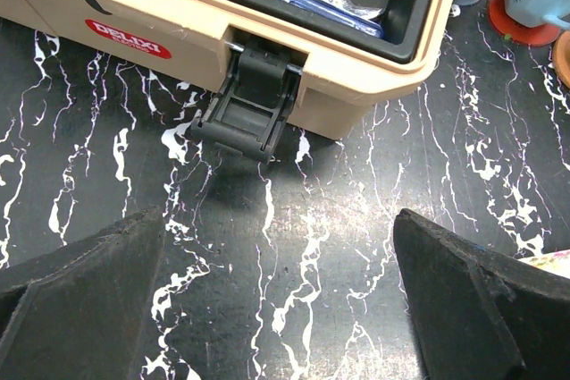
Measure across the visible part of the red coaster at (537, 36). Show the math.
Actual size ~ 7.9 cm
Edge pixels: (489, 7), (549, 43)
Size in pixels = sqrt((549 - 489)**2 + (43 - 7)**2) = 70 px
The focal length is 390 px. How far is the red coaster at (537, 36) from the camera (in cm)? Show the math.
Depth = focal length * actual size / size in pixels = 390 * 7.9 / 70 = 44.0 cm
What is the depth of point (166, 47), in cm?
31.6
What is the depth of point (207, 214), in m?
0.365
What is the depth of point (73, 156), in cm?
36.9
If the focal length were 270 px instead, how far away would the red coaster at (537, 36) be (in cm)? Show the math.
Depth = focal length * actual size / size in pixels = 270 * 7.9 / 70 = 30.5 cm
